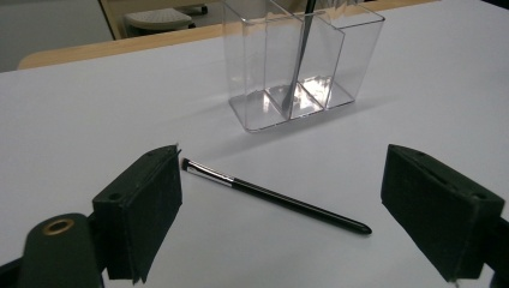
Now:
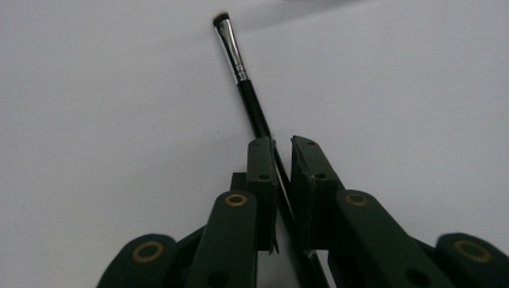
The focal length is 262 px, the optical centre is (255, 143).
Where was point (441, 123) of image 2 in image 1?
[357, 209]
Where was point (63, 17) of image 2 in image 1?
[105, 150]
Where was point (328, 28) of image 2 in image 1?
[280, 150]
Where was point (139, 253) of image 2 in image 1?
on the gripper
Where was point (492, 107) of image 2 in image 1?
hidden
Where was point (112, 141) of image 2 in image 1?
hidden
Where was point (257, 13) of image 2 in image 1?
[234, 143]
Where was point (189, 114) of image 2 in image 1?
[188, 212]
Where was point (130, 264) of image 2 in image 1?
on the gripper
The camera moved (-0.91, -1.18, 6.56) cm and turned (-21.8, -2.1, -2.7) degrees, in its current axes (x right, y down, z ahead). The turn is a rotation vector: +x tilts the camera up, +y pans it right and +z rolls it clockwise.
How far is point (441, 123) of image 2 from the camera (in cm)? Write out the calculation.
In image 1: (357, 209)
Lens distortion: small
Without the rotation = (357, 209) rotated by (21.8, 2.1, 2.7) degrees = (365, 113)
Parallax in x = 365 - 441 = -76 px
Pixels from centre = 365 - 255 = 110 px
Depth = (focal length × move right - pixels from centre × move ahead) / parallax = (262 × (-0.91) - 110 × 6.56) / (-76) = (-238.42 - 721.6) / (-76) = -960.02 / (-76) = 12.6 cm
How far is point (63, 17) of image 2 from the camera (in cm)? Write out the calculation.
In image 1: (105, 150)
Lens distortion: small
Without the rotation = (105, 150) rotated by (21.8, 2.1, 2.7) degrees = (110, 40)
Parallax in x = 110 - 63 = 47 px
Pixels from centre = 110 - 255 = -145 px
Depth = (focal length × move right - pixels from centre × move ahead) / parallax = (262 × (-0.91) - (-145) × 6.56) / 47 = (-238.42 - (-951.2)) / 47 = 712.78 / 47 = 15.2 cm
